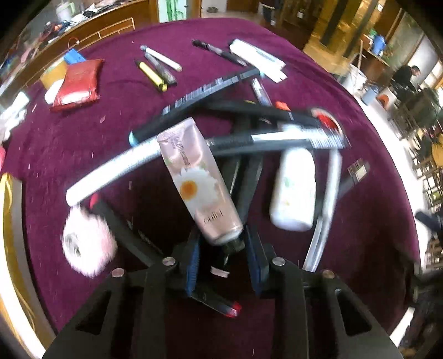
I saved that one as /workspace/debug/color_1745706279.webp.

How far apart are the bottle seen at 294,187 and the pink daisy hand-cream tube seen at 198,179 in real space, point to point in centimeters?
6.8cm
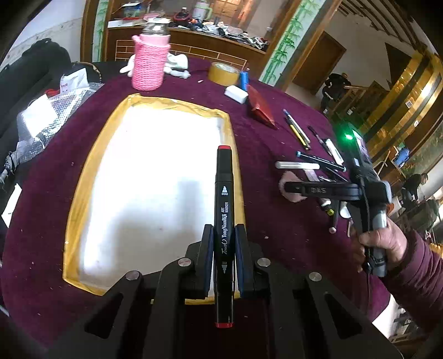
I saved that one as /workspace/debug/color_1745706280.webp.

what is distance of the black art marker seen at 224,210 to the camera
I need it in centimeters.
11.6cm
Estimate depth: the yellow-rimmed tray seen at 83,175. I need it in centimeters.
15.4cm
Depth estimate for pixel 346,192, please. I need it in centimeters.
15.9cm
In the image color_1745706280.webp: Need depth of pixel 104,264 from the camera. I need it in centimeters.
13.6cm
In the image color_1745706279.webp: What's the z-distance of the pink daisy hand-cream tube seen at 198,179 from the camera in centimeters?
10.4cm
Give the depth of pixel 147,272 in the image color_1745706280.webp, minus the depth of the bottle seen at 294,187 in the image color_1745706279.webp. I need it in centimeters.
3.5cm
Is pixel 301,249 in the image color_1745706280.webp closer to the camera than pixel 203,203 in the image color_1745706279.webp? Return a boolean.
false
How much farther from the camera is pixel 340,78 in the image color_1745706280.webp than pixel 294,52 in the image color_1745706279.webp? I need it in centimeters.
170.9cm
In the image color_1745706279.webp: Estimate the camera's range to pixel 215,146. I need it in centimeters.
13.1cm
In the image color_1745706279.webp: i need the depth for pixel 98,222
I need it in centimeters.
10.3cm
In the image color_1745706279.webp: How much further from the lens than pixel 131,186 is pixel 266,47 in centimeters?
11.6cm
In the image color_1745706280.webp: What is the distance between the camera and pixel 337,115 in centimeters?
255.2cm
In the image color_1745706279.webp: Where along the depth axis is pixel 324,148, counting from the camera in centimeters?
12.9cm
